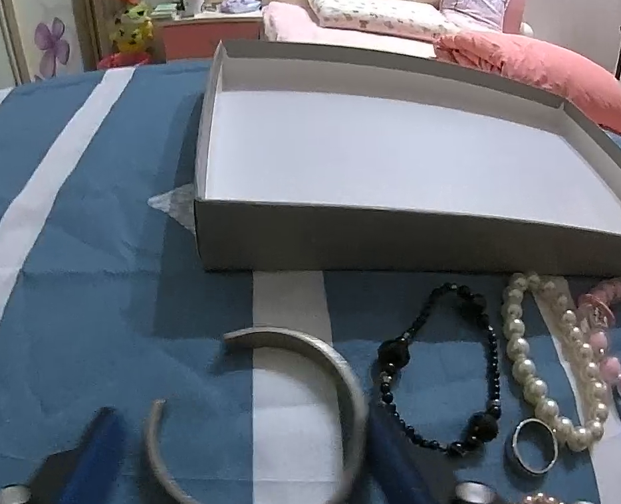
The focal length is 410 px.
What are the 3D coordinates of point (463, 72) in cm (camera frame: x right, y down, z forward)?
(13.6, -15.7, 31.6)

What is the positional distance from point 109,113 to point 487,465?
0.299 m

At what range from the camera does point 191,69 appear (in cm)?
32.1

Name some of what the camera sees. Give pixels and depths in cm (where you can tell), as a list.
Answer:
- grey cardboard tray (412, 248): 15.9 cm
- open silver cuff bangle (266, 434)

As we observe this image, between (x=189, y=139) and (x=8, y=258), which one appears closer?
(x=8, y=258)

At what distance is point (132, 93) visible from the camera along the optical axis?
283 mm

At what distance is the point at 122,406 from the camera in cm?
11.4

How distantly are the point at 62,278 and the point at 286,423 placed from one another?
108mm

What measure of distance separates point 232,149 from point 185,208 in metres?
0.056

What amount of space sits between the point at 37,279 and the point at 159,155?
10.2cm

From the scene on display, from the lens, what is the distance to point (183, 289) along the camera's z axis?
0.495 feet

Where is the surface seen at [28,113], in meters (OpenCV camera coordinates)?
(-0.218, -0.122, 0.261)

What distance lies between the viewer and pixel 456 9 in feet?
5.955

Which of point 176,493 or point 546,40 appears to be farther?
point 546,40

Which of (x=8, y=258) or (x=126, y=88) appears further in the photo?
(x=126, y=88)

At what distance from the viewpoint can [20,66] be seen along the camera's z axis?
3.569 feet

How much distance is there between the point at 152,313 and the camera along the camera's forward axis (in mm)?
141

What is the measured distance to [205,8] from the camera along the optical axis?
1.672 metres
